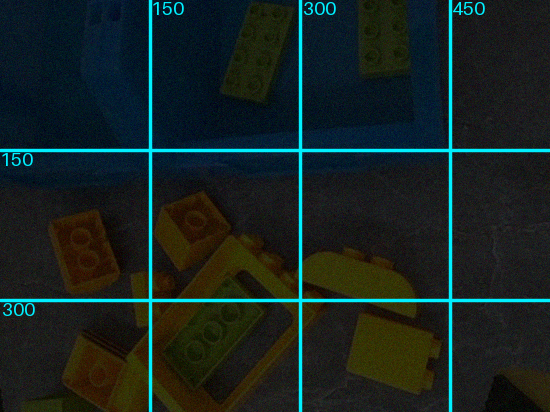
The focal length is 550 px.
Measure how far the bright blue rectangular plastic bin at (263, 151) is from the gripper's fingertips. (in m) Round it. 0.20
